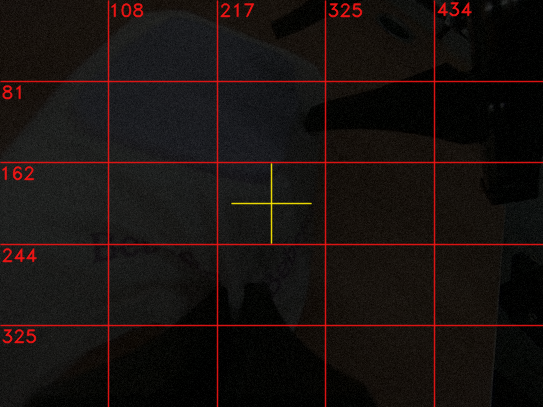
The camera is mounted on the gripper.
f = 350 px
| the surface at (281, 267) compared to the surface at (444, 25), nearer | the surface at (281, 267) |
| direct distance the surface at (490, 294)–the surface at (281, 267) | 206 mm |
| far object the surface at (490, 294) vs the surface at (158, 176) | the surface at (490, 294) |
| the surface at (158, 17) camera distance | 165 mm |
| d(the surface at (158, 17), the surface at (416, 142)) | 269 mm |
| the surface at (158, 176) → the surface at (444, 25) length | 627 mm |
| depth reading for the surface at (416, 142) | 344 mm |
